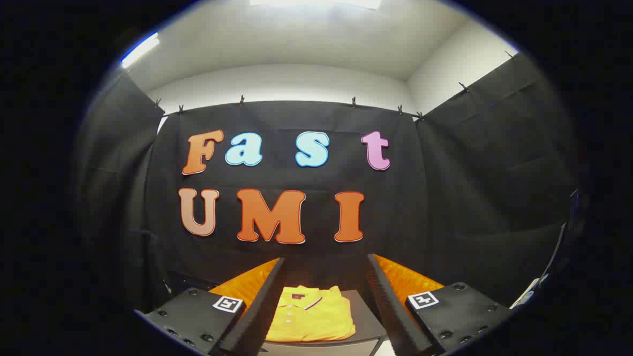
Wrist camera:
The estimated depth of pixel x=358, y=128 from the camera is 116.3 centimetres.
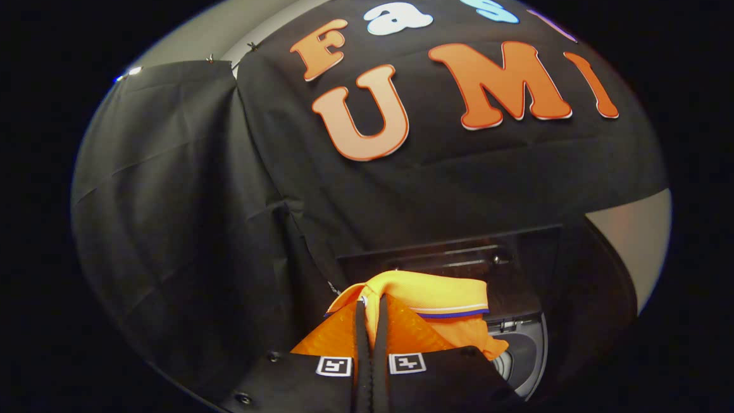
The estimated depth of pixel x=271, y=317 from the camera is 68.6 centimetres.
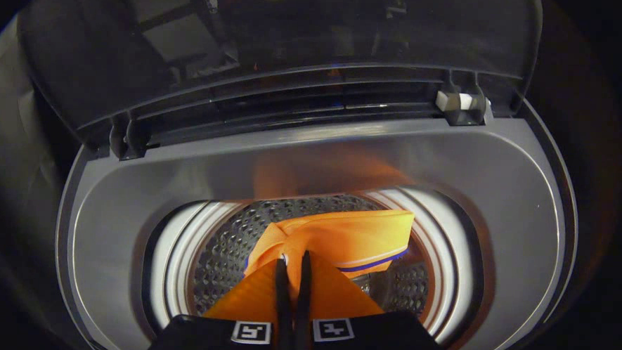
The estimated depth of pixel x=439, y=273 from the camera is 15.3 centimetres.
